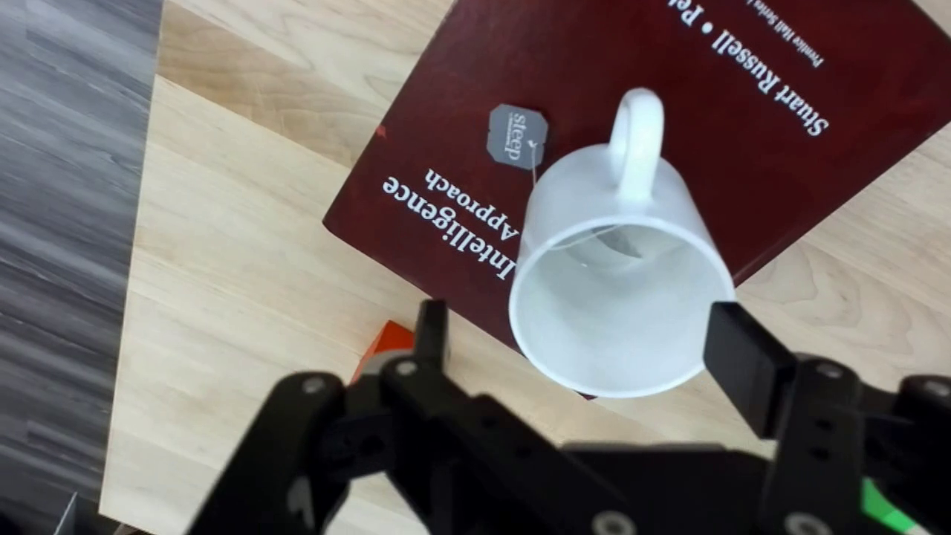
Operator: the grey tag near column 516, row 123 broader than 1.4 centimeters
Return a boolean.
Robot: true
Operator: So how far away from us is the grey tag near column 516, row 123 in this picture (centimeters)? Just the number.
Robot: 25.2
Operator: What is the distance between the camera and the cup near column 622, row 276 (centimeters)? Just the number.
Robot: 26.4
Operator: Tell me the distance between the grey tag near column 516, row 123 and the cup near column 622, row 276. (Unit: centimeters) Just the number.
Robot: 8.8
